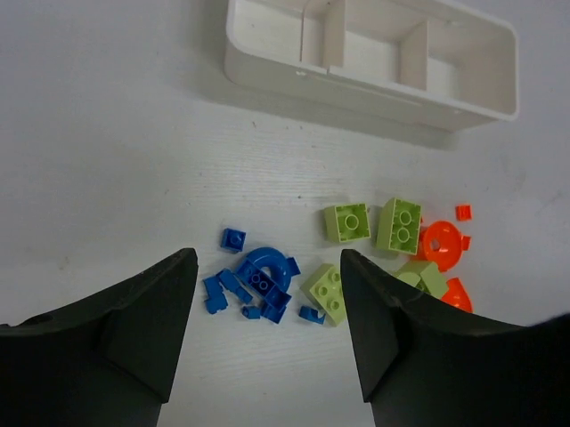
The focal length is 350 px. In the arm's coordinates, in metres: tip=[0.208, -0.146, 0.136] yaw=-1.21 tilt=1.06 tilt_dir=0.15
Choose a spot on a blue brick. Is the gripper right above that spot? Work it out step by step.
Blue brick: at (232, 237)
Going straight down, the gripper lands at: (221, 260)
Error right in the image ≈ 0.008 m
Error up in the image ≈ 0.017 m
Image right, in the arm's axes = (cos(yaw), sin(yaw)) = (cos(-1.21), sin(-1.21)) = (0.353, -0.936)
Image up, in the arm's axes = (-sin(yaw), cos(yaw)) = (0.936, 0.353)
Move = error right × image right + error up × image up = 0.008 × (0.353, -0.936) + 0.017 × (0.936, 0.353) = (0.019, -0.001) m
Target = tip + move = (0.208, -0.146) + (0.019, -0.001) = (0.227, -0.147) m
Length of the move = √(0.019² + (-0.001)²) = 0.019 m
Lined up (within 0.02 m)? 0.019 < 0.02, so yes
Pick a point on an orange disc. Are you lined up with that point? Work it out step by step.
Orange disc: at (440, 239)
Going straight down, the gripper lands at: (221, 260)
Error right in the image ≈ 0.212 m
Error up in the image ≈ 0.018 m
Image right, in the arm's axes = (cos(yaw), sin(yaw)) = (cos(-1.21), sin(-1.21)) = (0.353, -0.936)
Image up, in the arm's axes = (-sin(yaw), cos(yaw)) = (0.936, 0.353)
Move = error right × image right + error up × image up = 0.212 × (0.353, -0.936) + 0.018 × (0.936, 0.353) = (0.092, -0.192) m
Target = tip + move = (0.208, -0.146) + (0.092, -0.192) = (0.300, -0.338) m
Length of the move = √(0.092² + (-0.192)²) = 0.213 m
Lined up (within 0.02 m)? 0.213 ≥ 0.02, so no
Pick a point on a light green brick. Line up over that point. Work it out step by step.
Light green brick: at (347, 221)
Going straight down, the gripper lands at: (221, 260)
Error right in the image ≈ 0.107 m
Error up in the image ≈ 0.032 m
Image right, in the arm's axes = (cos(yaw), sin(yaw)) = (cos(-1.21), sin(-1.21)) = (0.353, -0.936)
Image up, in the arm's axes = (-sin(yaw), cos(yaw)) = (0.936, 0.353)
Move = error right × image right + error up × image up = 0.107 × (0.353, -0.936) + 0.032 × (0.936, 0.353) = (0.068, -0.089) m
Target = tip + move = (0.208, -0.146) + (0.068, -0.089) = (0.276, -0.235) m
Length of the move = √(0.068² + (-0.089)²) = 0.112 m
Lined up to begin with (within 0.02 m)? 0.112 ≥ 0.02, so no
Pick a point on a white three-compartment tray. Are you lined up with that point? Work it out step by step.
White three-compartment tray: at (377, 49)
Going straight down, the gripper lands at: (221, 260)
Error right in the image ≈ 0.148 m
Error up in the image ≈ 0.206 m
Image right, in the arm's axes = (cos(yaw), sin(yaw)) = (cos(-1.21), sin(-1.21)) = (0.353, -0.936)
Image up, in the arm's axes = (-sin(yaw), cos(yaw)) = (0.936, 0.353)
Move = error right × image right + error up × image up = 0.148 × (0.353, -0.936) + 0.206 × (0.936, 0.353) = (0.245, -0.066) m
Target = tip + move = (0.208, -0.146) + (0.245, -0.066) = (0.453, -0.212) m
Length of the move = √(0.245² + (-0.066)²) = 0.254 m
Lined up (within 0.02 m)? 0.254 ≥ 0.02, so no
